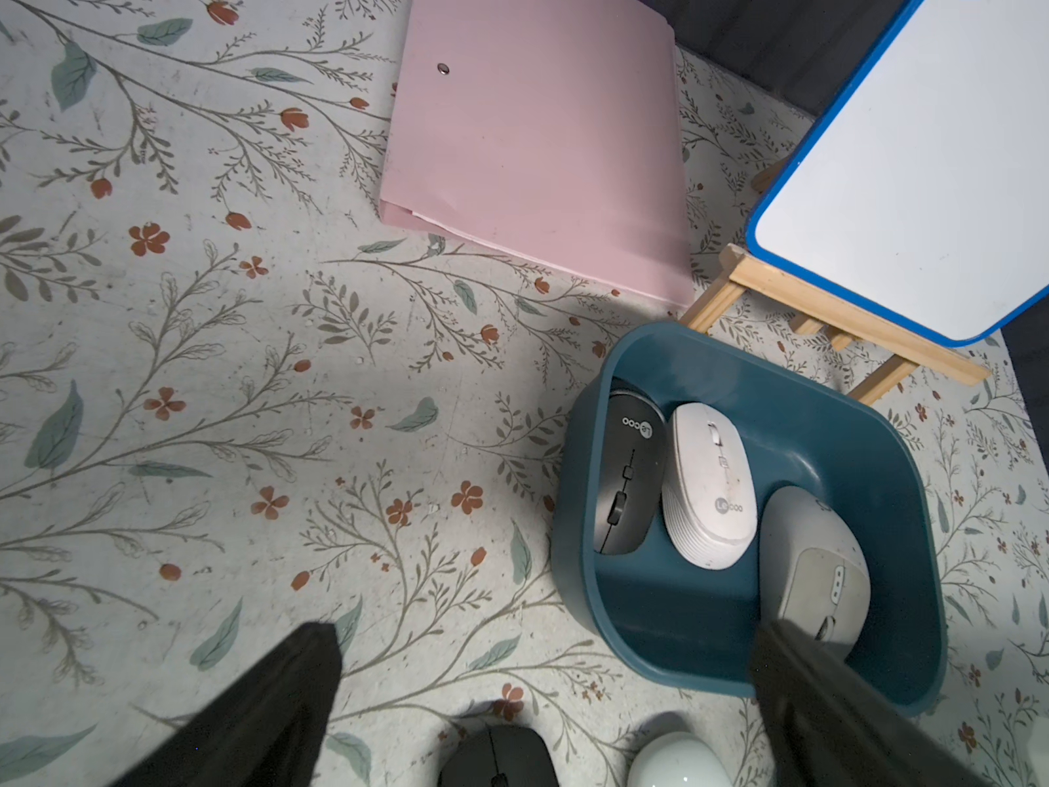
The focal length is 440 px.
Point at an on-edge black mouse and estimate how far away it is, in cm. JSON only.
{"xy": [503, 758], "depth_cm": 19.4}
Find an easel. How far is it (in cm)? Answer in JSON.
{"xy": [831, 315], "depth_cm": 27.3}
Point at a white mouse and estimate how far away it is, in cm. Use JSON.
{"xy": [813, 569], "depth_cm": 26.8}
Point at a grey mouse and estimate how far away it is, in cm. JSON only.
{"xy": [634, 449], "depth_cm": 24.9}
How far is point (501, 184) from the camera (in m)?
0.290
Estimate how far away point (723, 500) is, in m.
0.261
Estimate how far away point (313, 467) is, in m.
0.215
